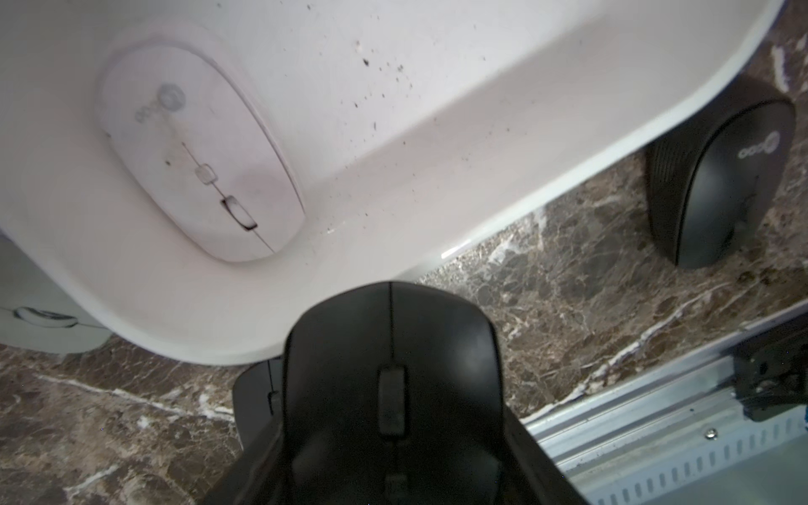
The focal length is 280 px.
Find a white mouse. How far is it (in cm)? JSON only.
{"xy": [178, 121], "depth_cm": 10.7}
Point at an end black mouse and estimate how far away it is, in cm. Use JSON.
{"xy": [716, 162], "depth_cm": 14.1}
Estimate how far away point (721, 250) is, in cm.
16.3
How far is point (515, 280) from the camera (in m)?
0.176
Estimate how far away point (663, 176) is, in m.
0.154
